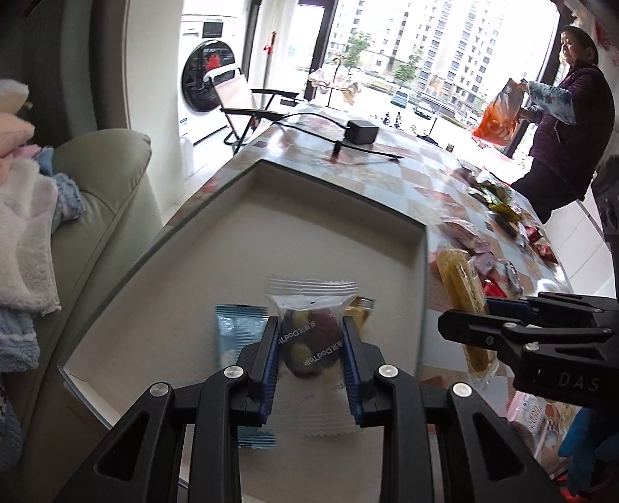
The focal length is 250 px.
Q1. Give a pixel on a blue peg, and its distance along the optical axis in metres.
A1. Blue peg not visible.

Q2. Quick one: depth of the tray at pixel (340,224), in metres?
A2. Approx. 0.275 m.

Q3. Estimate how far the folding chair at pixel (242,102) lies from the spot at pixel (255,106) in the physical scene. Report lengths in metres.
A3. Approx. 0.142 m.

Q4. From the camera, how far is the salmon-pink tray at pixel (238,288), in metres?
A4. No salmon-pink tray visible.

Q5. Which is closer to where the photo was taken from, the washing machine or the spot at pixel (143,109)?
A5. The spot at pixel (143,109).

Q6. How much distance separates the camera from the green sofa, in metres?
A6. Approx. 0.395 m.

